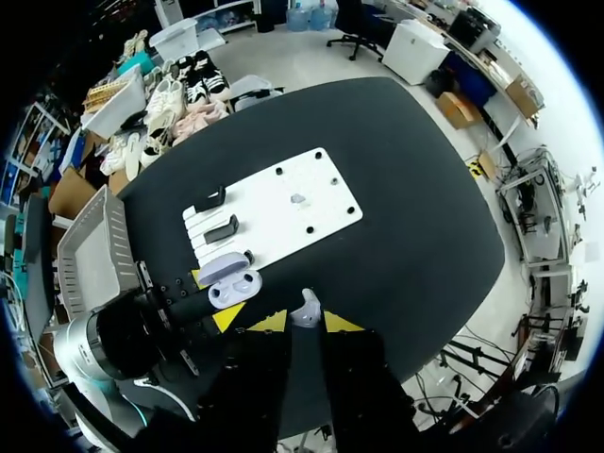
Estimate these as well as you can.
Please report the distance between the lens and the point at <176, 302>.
Depth: 0.156 metres.
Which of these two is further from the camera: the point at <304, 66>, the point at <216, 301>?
That would be the point at <304, 66>.
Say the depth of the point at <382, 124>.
Depth: 0.392 metres.
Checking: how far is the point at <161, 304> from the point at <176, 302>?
About 0.018 metres.
